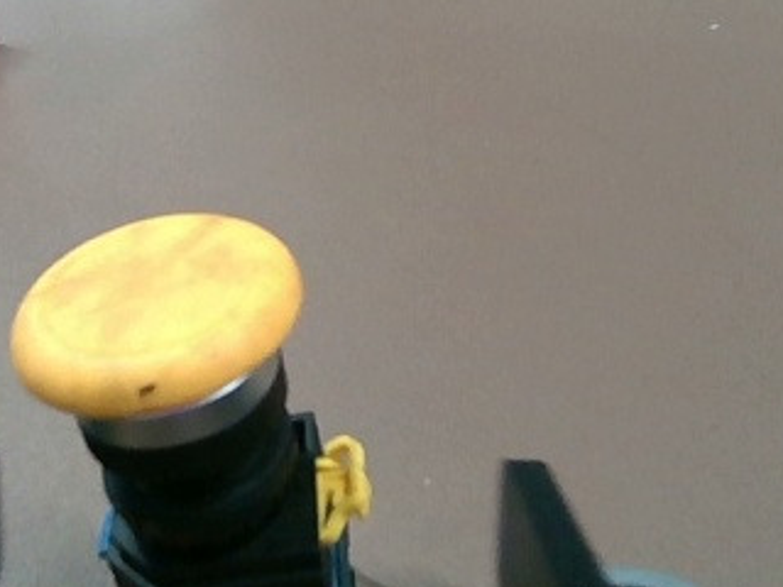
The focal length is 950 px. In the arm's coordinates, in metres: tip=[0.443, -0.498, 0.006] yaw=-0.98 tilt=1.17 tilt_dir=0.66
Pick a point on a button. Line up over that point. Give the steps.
Button: pixel (179, 421)
Where the gripper would land: (249, 520)
Gap right in the picture ≈ 0.004 m
Gap up in the picture ≈ -0.033 m, ignoring height (the point only appears above the landing spot because of the viewpoint)
Picture right, in the arm's axes = (cos(yaw), sin(yaw)) = (cos(-0.98), sin(-0.98)) = (0.557, -0.830)
Picture up, in the arm's axes = (-sin(yaw), cos(yaw)) = (0.830, 0.557)
Move = gap right * picture right + gap up * picture up = 0.004 * (0.557, -0.830) + (-0.033) * (0.830, 0.557) = (-0.025, -0.022) m
Target = tip + move = (0.443, -0.498) + (-0.025, -0.022) = (0.418, -0.520) m
Distance to move = sqrt((-0.025)^2 + (-0.022)^2) = 0.033 m
Already lined up (within 0.02 m)? 0.033 >= 0.02, so no
